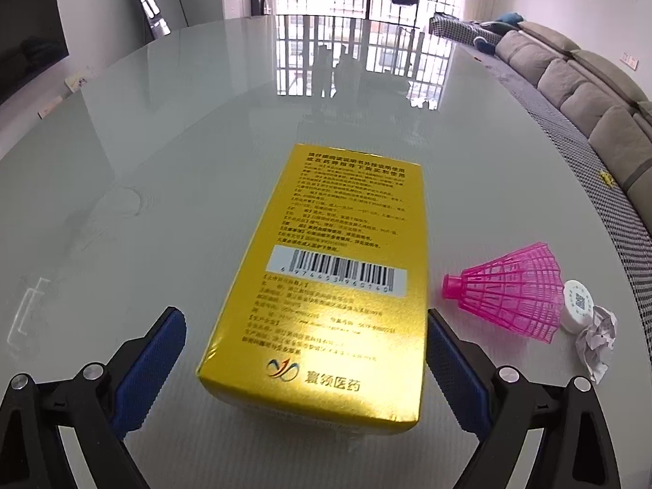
Give me the width of the yellow medicine box seen at <330, 287>, please. No need to be exact. -> Around 7 centimetres across.
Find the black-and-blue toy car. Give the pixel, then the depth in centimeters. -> There isn't a black-and-blue toy car in this view.
Give a pixel on a pink shuttlecock, and its distance along the optical axis in centimeters. -> <511, 295>, 14 centimetres
Compute the depth of the glossy grey table seen at <156, 174> in camera coordinates. No need to be exact. -> Approximately 24 centimetres.
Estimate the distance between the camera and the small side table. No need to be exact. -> I don't see a small side table.
